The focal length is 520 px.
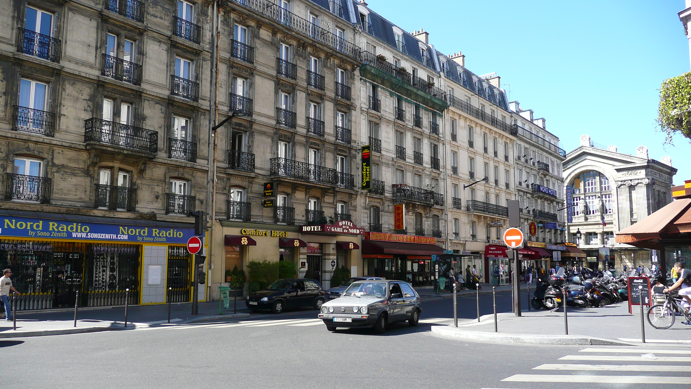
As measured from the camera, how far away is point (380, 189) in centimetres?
3422

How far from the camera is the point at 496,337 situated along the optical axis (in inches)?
455

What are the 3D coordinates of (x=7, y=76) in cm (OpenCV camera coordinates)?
(-1196, -419, 1825)

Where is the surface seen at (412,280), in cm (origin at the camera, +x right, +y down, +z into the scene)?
(471, 606, 3638)

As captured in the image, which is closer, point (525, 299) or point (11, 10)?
point (11, 10)

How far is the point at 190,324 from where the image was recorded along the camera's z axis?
15664 mm

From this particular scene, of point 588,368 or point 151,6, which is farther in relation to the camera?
point 151,6

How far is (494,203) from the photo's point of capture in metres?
48.5

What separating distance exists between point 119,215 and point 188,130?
18.0 feet

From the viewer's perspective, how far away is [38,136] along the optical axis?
61.4ft

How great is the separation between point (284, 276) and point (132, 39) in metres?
13.0

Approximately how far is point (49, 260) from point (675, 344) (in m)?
19.5

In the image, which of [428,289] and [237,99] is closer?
[237,99]

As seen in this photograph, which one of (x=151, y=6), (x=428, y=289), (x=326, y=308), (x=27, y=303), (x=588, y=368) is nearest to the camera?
(x=588, y=368)

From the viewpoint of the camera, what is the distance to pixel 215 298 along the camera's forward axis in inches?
955

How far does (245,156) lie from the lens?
26172mm

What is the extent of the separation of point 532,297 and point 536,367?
64.7ft

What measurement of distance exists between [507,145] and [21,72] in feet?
144

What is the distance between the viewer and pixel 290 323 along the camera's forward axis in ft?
51.3

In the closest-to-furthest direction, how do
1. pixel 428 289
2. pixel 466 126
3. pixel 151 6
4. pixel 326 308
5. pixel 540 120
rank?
pixel 326 308 < pixel 151 6 < pixel 428 289 < pixel 466 126 < pixel 540 120

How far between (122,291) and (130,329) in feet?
24.1

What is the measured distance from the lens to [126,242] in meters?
20.8

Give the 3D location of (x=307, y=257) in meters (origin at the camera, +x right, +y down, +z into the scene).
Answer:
(-2.18, 3.59, 29.56)
